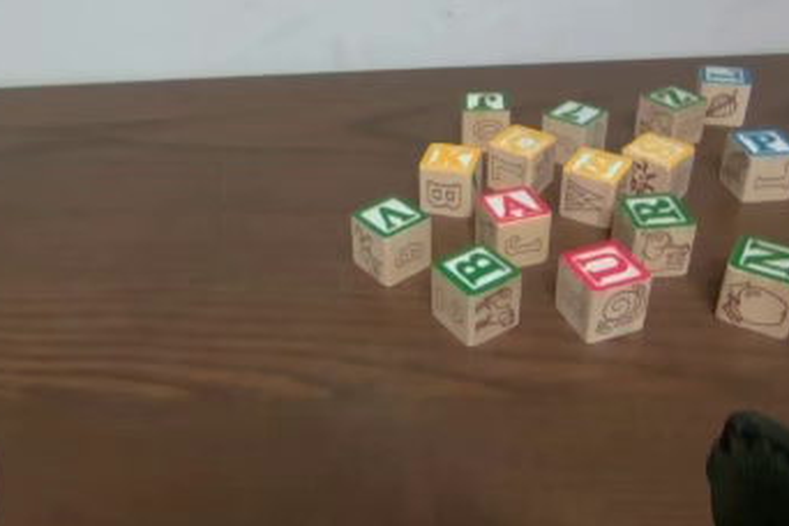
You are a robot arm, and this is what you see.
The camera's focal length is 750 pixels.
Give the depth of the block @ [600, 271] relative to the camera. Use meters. 0.33 meters
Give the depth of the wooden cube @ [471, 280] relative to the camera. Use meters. 0.33 meters
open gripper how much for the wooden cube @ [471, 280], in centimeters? 4 centimeters
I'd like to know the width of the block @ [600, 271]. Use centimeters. 4 centimeters
